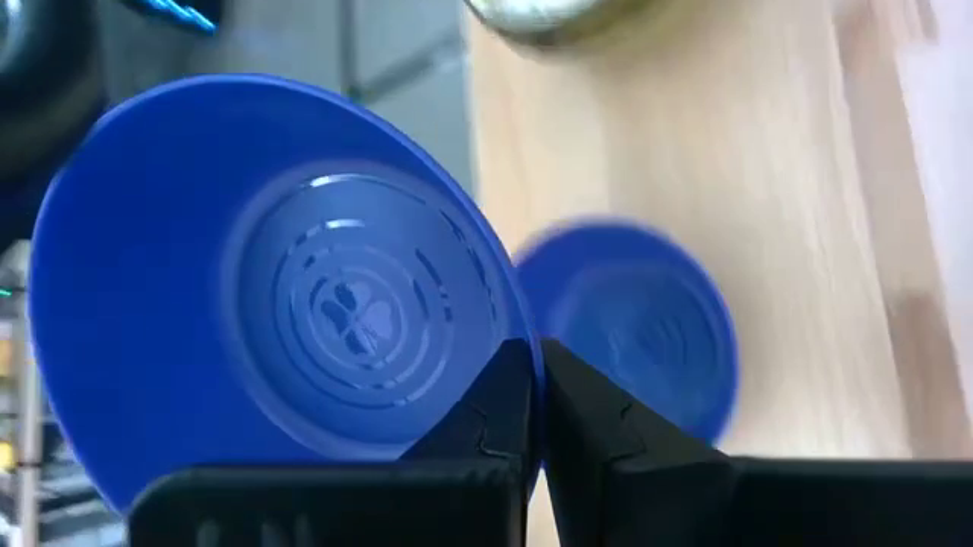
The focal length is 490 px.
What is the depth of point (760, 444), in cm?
21.9
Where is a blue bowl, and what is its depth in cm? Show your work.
Location: (663, 301)
Edge pixels: (539, 241), (736, 376)
Size in the image = √((736 − 539)² + (376 − 241)²) = 239 px
Real size ≈ 10.5 cm
Distance = focal length × real size ÷ size in the image = 490 × 10.5 ÷ 239 = 21.5 cm
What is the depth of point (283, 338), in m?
0.148
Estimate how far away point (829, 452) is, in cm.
20.2
